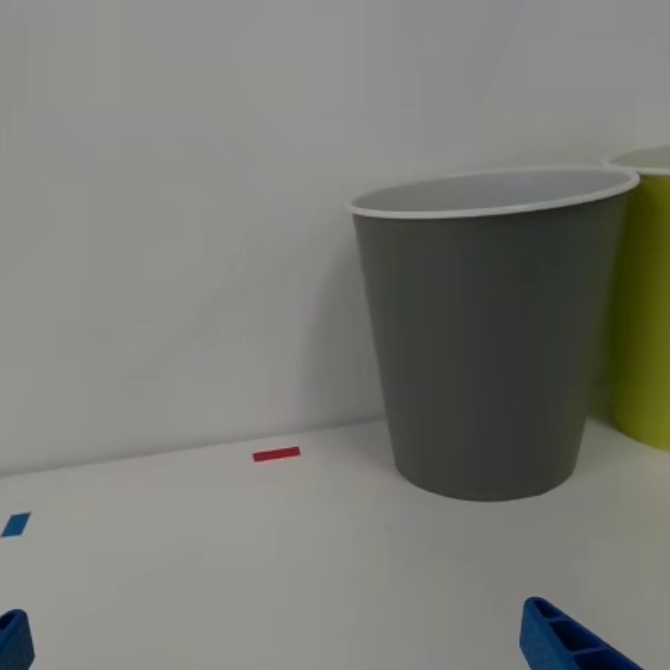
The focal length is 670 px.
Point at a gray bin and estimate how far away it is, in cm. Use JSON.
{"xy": [488, 349], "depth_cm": 44.9}
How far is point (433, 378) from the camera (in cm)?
47.9
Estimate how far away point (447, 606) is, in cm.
41.9
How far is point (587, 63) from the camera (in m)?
0.569
